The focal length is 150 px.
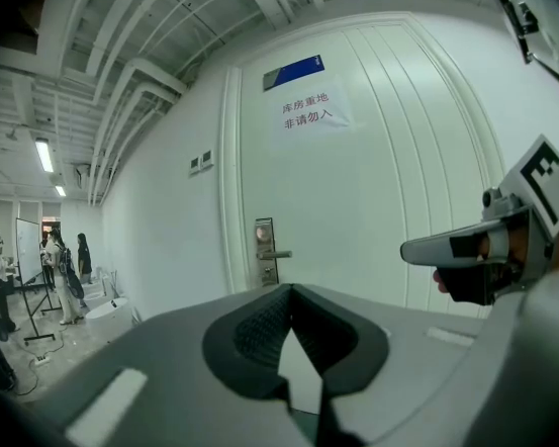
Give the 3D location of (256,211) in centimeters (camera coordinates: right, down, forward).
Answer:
(-8.8, -4.4, 57.5)

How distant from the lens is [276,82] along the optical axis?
0.513 metres

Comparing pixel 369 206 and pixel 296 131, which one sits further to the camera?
pixel 296 131

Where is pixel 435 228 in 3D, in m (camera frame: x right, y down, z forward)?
(0.449, 0.021, 0.317)

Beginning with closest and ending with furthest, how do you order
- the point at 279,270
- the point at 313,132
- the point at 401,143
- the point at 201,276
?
1. the point at 401,143
2. the point at 313,132
3. the point at 279,270
4. the point at 201,276

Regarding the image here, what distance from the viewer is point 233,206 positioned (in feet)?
2.015

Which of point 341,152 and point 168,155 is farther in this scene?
point 168,155

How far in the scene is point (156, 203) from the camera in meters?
0.989

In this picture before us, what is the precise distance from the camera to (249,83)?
1.913ft

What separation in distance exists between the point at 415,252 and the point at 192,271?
0.940m

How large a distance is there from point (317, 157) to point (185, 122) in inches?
37.71

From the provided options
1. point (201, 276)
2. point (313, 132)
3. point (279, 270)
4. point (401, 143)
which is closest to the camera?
point (401, 143)

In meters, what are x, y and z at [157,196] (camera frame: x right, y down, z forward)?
(-0.916, -0.186, 0.981)

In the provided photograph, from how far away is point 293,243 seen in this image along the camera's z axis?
514 millimetres

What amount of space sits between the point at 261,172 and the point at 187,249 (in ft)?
1.989

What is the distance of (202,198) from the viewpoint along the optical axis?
0.719m

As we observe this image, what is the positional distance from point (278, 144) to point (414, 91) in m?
0.537

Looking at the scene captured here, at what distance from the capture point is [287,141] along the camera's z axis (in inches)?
19.94

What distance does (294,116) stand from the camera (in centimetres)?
48.9

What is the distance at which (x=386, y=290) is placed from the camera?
0.387m

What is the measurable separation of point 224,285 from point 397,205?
74.8 centimetres

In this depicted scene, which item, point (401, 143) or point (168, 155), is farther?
point (168, 155)

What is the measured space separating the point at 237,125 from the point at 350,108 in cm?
48.3
